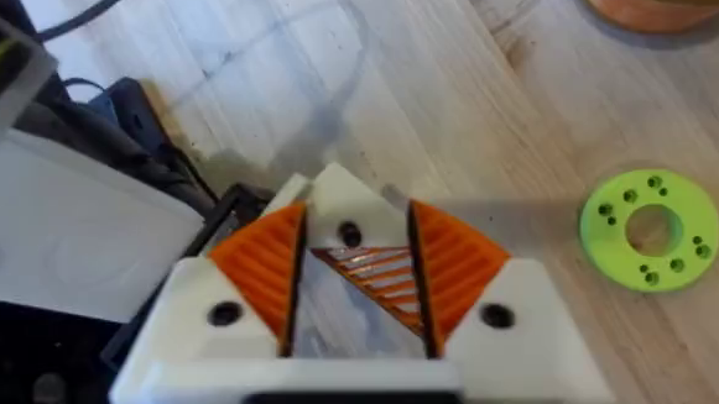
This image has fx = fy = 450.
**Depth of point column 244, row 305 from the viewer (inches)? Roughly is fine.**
6 inches

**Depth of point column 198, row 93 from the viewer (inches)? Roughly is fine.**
16 inches

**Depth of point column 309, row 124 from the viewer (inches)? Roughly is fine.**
15 inches

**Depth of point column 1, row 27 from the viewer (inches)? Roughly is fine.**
5 inches

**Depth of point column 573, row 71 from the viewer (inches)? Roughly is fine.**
14 inches

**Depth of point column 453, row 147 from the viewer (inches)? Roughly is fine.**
15 inches

